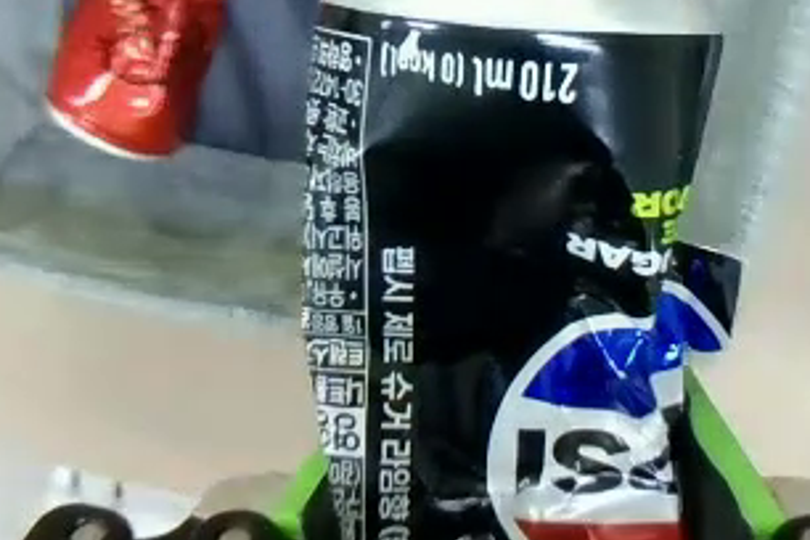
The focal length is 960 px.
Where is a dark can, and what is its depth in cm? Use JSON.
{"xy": [504, 117], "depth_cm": 10.2}
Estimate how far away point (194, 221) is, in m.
0.347
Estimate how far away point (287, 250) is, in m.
0.346
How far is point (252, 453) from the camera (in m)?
0.381
